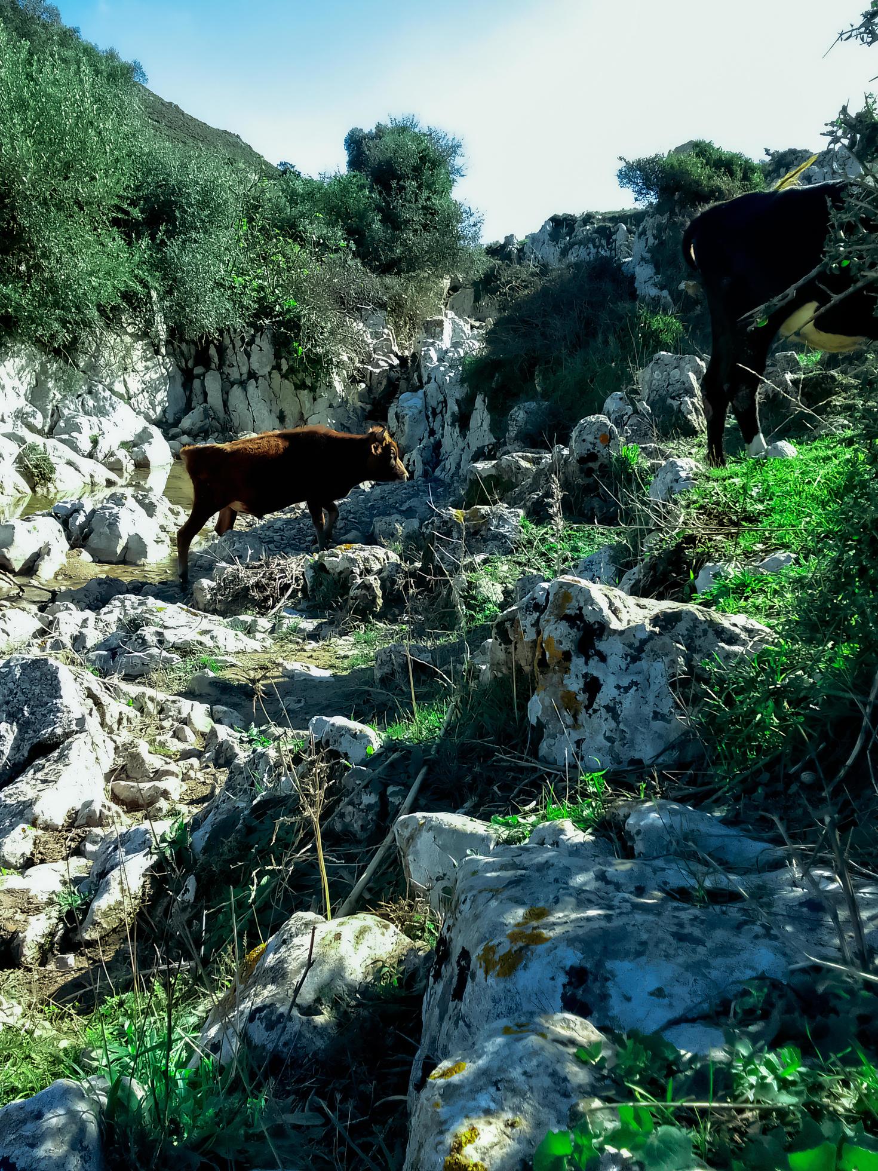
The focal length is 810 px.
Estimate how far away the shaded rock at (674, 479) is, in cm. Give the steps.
Edge pixels: (651, 482), (696, 482)
Real span: about 28.9 cm
Span in pixels = 696 - 651 = 45 px
Depth = focal length * real span / span in pixels = 810 * 28.9 / 45 = 520.2 cm
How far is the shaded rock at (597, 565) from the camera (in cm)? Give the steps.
Edge pixels: (573, 569), (624, 569)
Real span: about 32.4 cm
Span in pixels = 624 - 573 = 51 px
Depth = focal length * real span / span in pixels = 810 * 32.4 / 51 = 514.6 cm
